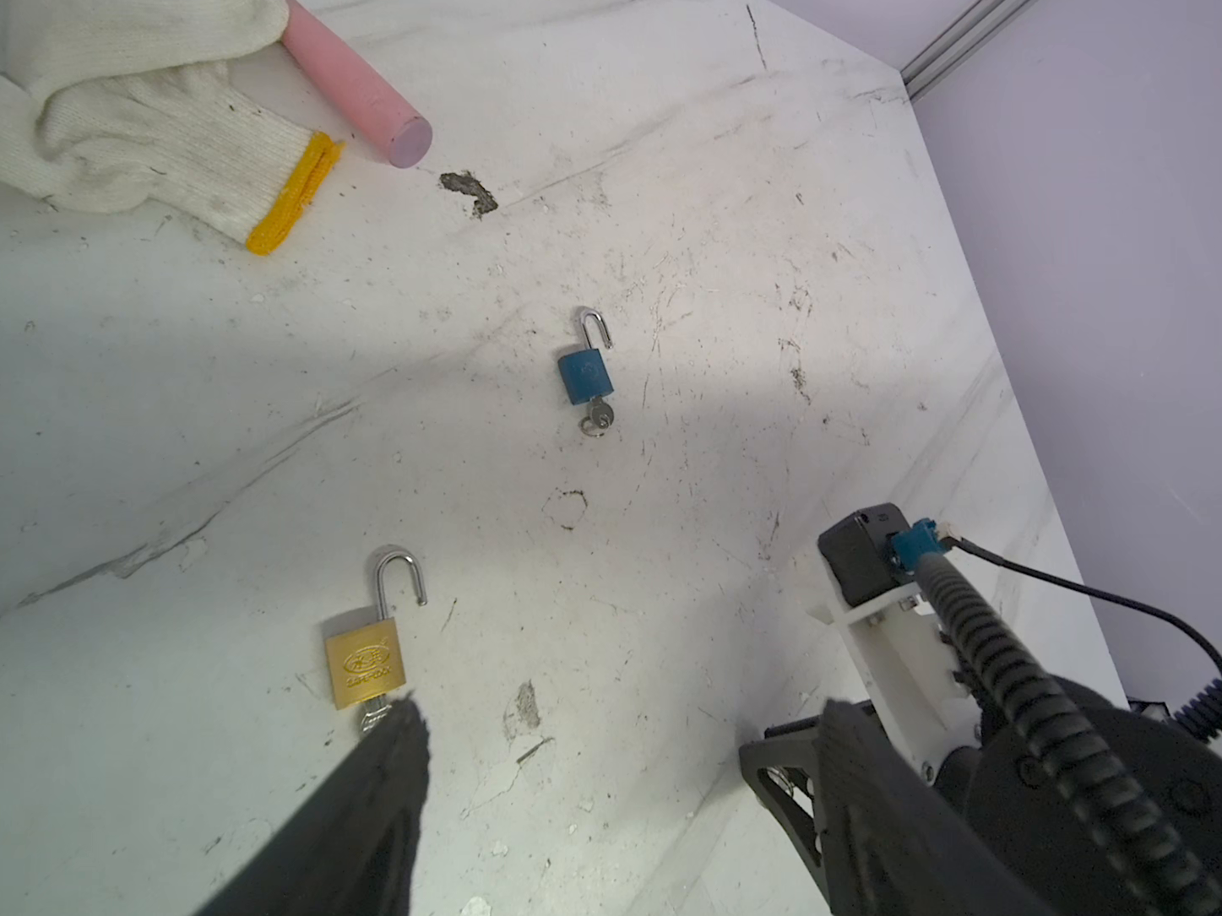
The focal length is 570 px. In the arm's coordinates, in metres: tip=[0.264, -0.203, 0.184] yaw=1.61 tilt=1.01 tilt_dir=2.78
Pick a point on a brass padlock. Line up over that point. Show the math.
Brass padlock: pixel (366, 658)
Where the gripper would land: (399, 713)
Error right in the image ~ -0.017 m
Error up in the image ~ 0.018 m
Image right, in the arm's axes = (cos(yaw), sin(yaw)) = (cos(1.61), sin(1.61)) = (-0.039, 0.999)
Image up, in the arm's axes = (-sin(yaw), cos(yaw)) = (-0.999, -0.039)
Move = error right * image right + error up * image up = -0.017 * (-0.039, 0.999) + 0.018 * (-0.999, -0.039) = (-0.017, -0.018) m
Goal = tip + move = (0.264, -0.203) + (-0.017, -0.018) = (0.247, -0.221) m
Distance to move = sqrt((-0.017)**2 + (-0.018)**2) = 0.025 m
Lined up already (within 0.02 m)? 0.025 >= 0.02, so no
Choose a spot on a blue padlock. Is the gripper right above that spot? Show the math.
Blue padlock: pixel (585, 374)
Where the gripper would land: (399, 713)
Error right in the image ~ 0.068 m
Error up in the image ~ 0.151 m
Image right, in the arm's axes = (cos(yaw), sin(yaw)) = (cos(1.61), sin(1.61)) = (-0.039, 0.999)
Image up, in the arm's axes = (-sin(yaw), cos(yaw)) = (-0.999, -0.039)
Move = error right * image right + error up * image up = 0.068 * (-0.039, 0.999) + 0.151 * (-0.999, -0.039) = (-0.154, 0.062) m
Goal = tip + move = (0.264, -0.203) + (-0.154, 0.062) = (0.110, -0.141) m
Distance to move = sqrt((-0.154)**2 + 0.062**2) = 0.166 m
Lined up (within 0.02 m)? 0.166 >= 0.02, so no
